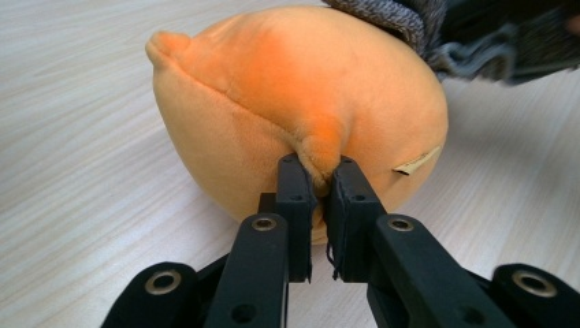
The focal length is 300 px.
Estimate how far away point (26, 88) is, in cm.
21.9
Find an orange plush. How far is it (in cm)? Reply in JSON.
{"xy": [301, 103], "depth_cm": 9.7}
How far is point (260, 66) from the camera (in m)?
0.115
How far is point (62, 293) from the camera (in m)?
0.139
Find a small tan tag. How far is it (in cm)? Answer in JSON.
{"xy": [416, 161], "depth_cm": 11.4}
